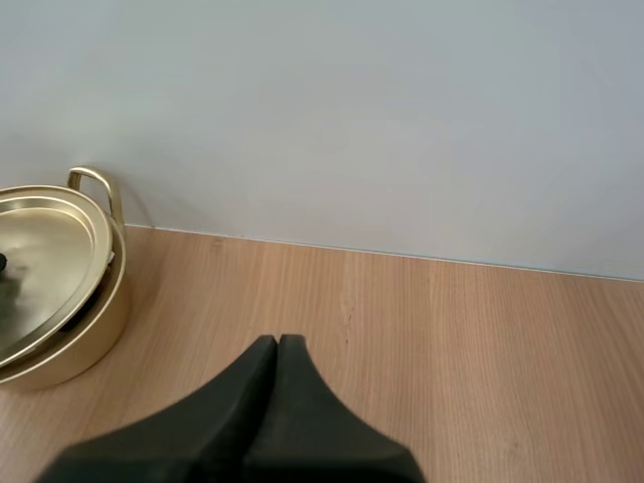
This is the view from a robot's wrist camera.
(1) Report the point-to-point distance between the pot near (x=75, y=343) and point (x=237, y=228).
Solution: 173 mm
(2) I need to know: is the pot near (x=75, y=343) nearer the camera than the lid near (x=40, y=236) is? (Y/N)
Solution: Y
(3) What distance is point (x=615, y=227) from the camera at?
Solution: 323 mm
(4) So how far away from us is point (x=343, y=187) in this picture?
Solution: 325 mm
(5) Who's closer to the camera, point (x=237, y=228) or point (x=96, y=342)?
Solution: point (x=96, y=342)
(6) How far is point (x=590, y=156) from where the picture was taken?
Solution: 268 mm
(7) Depth reading at point (x=123, y=317)?
Solution: 332 mm
